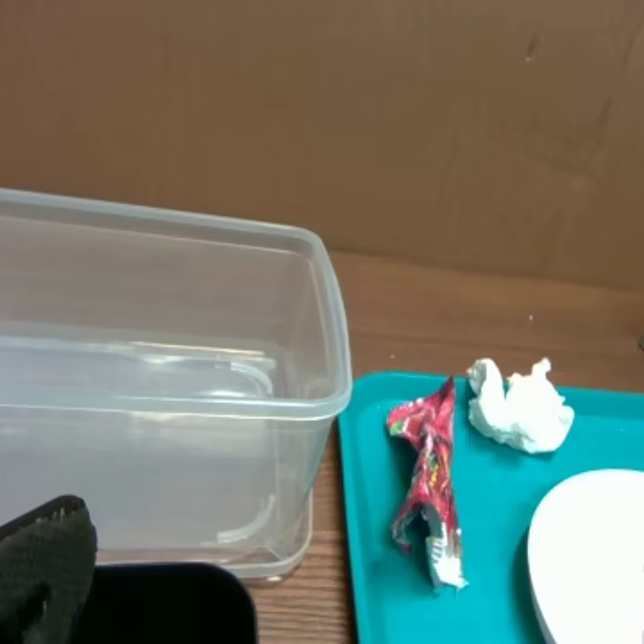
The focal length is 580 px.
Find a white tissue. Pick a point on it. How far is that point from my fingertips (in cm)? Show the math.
Where the fingertips would meet: at (367, 529), depth: about 9.5 cm
White tissue: at (525, 419), depth: about 37.8 cm
Ahead = object depth - fingertip depth = 37.8 - 9.5 = 28.3 cm
Right of the fingertips: about 9.9 cm
Down from the fingertips: about 2.9 cm
Straight-line distance = sqrt(ahead^2 + right^2 + down^2) = sqrt(28.3^2 + 9.9^2 + 2.9^2) = 30.1 cm
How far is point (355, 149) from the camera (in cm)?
57.5
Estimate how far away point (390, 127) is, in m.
0.568
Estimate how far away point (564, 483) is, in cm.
33.3
